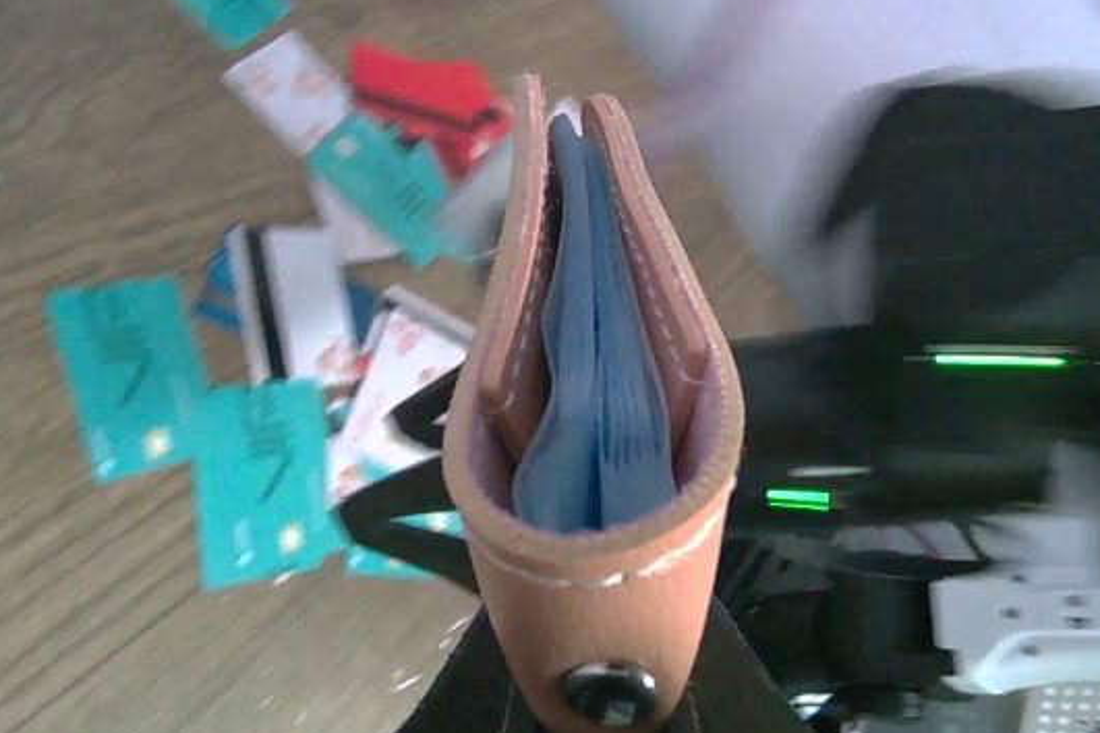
From the image, the width of the teal plastic credit card at <392, 183> is estimated at eight centimetres.
From the camera's viewpoint, the closer of the teal plastic credit card at <392, 183> and the blue card at <268, 526> is the blue card.
To fit around the blue card at <268, 526>, the fingers should spread six centimetres.
Lengthwise, the blue card at <268, 526> comes in at around nine centimetres.
